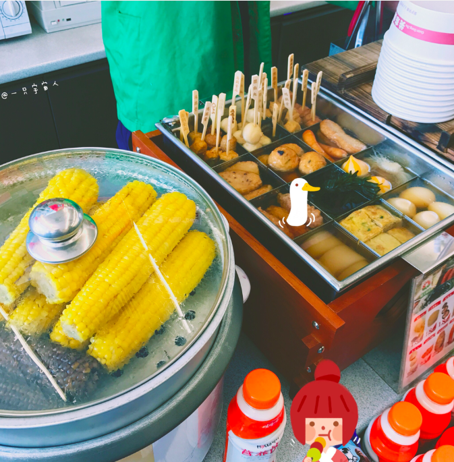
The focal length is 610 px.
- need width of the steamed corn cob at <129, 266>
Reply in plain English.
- It's about 4.6 centimeters across.
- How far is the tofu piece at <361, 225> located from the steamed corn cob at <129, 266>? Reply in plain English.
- It comes to 37.4 centimeters.
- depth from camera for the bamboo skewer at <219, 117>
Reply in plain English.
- Maybe 94.4 centimeters.
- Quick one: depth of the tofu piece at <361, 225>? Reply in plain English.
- It's roughly 86.9 centimeters from the lens.
